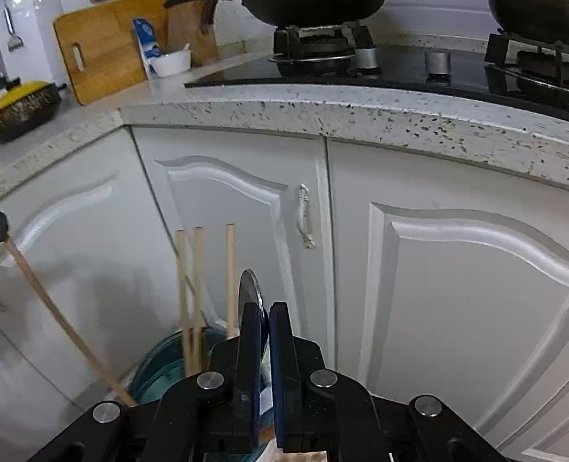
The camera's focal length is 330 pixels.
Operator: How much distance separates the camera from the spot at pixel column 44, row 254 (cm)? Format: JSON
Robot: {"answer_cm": 52.8}
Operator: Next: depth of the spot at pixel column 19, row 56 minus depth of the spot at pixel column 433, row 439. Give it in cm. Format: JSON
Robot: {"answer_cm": 65.0}
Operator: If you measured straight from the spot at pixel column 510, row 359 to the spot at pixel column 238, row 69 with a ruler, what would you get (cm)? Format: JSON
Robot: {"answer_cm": 67.9}
